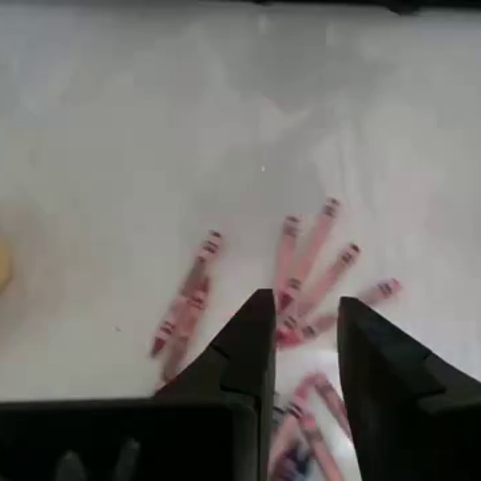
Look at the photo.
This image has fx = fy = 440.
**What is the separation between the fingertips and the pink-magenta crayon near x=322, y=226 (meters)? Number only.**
0.23

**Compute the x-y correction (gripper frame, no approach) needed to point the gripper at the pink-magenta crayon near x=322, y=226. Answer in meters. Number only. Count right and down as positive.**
0.03, 0.05

